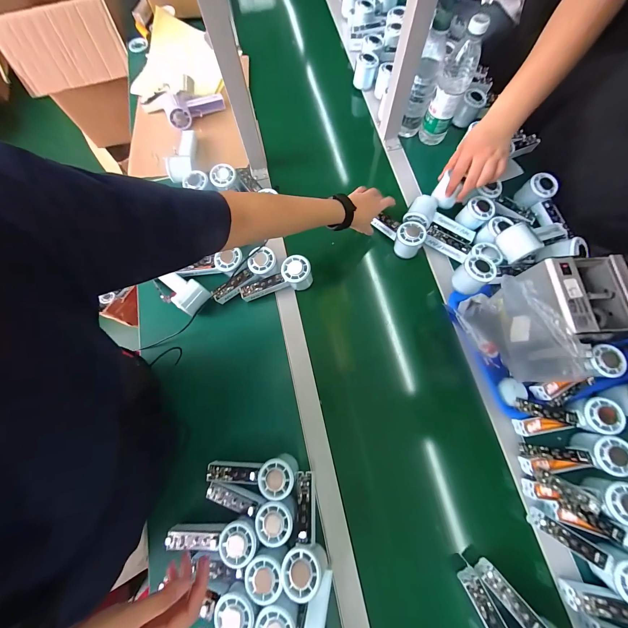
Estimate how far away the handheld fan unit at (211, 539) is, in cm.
42.8
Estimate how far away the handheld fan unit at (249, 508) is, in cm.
42.6
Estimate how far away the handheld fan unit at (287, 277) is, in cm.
54.8
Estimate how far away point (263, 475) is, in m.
0.423
